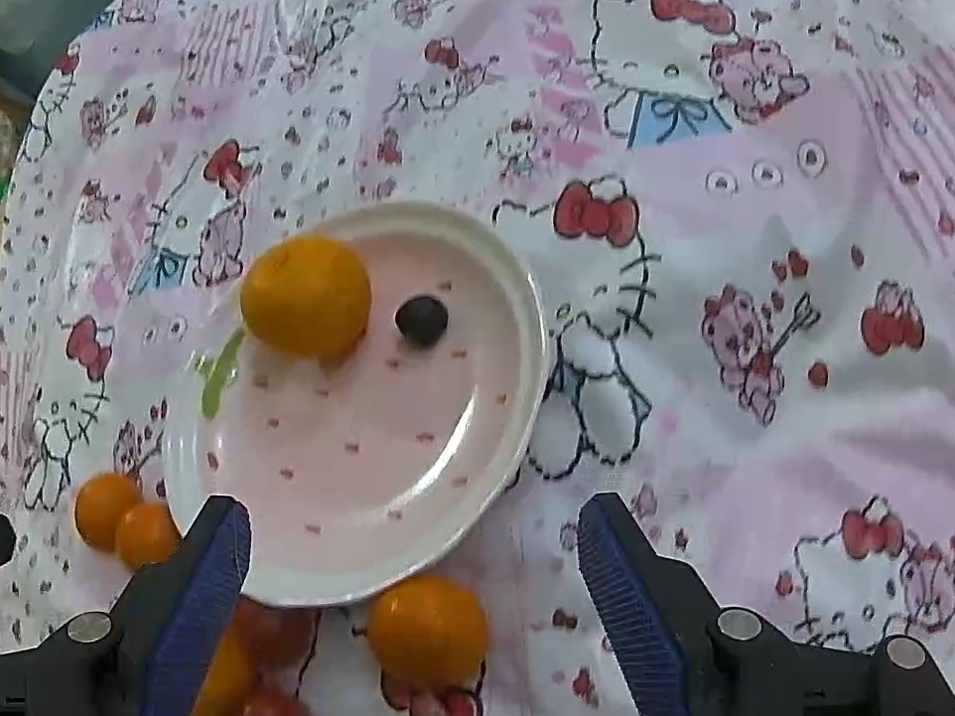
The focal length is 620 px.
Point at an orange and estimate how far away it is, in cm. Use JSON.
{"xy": [308, 291], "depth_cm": 27.4}
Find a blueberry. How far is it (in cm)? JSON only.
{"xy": [424, 318], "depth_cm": 27.8}
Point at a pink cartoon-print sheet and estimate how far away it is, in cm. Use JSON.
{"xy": [843, 129], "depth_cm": 20.9}
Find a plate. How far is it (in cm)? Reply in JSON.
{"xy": [363, 466], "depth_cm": 27.0}
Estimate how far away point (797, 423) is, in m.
0.196
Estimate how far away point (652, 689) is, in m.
0.073
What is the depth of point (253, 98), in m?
0.446
